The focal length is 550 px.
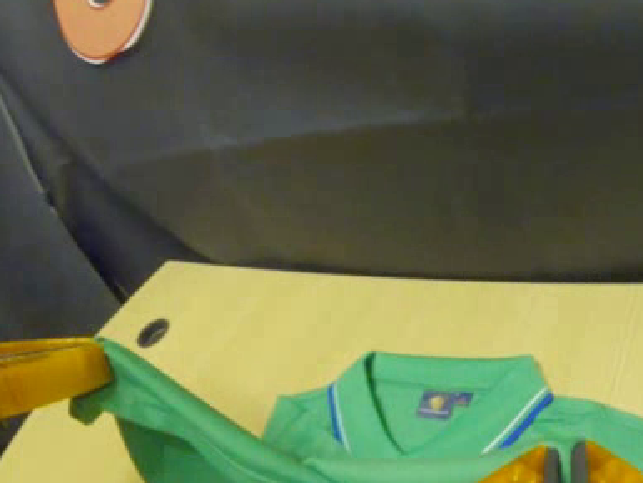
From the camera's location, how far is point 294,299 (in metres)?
0.602

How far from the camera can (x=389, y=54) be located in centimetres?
37.1

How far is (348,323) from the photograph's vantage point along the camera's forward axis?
52.5 centimetres

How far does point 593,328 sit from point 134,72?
0.572 m

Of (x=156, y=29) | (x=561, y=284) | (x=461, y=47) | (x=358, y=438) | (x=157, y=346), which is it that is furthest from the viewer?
(x=157, y=346)

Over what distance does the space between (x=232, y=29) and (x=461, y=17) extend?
0.228 m

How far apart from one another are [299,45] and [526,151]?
21.1cm

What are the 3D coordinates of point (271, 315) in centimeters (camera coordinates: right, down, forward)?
(-5.9, 9.0, 59.6)

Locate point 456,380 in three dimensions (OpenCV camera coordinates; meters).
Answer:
(0.098, 0.122, 0.393)

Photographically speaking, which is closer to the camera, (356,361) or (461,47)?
(461,47)

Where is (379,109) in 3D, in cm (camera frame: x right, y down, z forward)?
(4.2, -11.6, 40.9)

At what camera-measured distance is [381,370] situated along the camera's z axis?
0.437 m

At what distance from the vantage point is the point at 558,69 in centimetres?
30.0

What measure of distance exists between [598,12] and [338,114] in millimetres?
231

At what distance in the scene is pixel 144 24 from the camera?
0.528 meters

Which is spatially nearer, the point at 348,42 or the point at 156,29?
the point at 348,42

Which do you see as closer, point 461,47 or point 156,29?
point 461,47

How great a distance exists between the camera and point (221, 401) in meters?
0.510

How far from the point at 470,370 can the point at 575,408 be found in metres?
0.092

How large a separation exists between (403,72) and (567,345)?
267 mm

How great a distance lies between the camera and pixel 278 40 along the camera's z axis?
1.413ft

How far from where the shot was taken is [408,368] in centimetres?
42.6

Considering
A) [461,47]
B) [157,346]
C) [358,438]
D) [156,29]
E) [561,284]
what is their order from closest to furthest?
[461,47], [358,438], [561,284], [156,29], [157,346]
